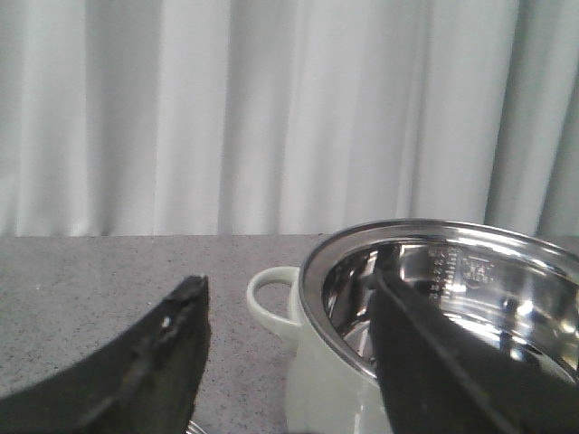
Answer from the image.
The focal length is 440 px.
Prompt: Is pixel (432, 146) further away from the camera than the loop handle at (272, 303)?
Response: Yes

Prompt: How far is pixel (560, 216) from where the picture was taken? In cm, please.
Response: 70.8

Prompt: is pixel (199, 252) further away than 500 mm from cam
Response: Yes

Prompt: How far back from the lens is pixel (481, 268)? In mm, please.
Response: 409

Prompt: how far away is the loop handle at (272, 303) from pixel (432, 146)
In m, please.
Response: 0.330

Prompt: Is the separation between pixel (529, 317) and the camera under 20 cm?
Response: No

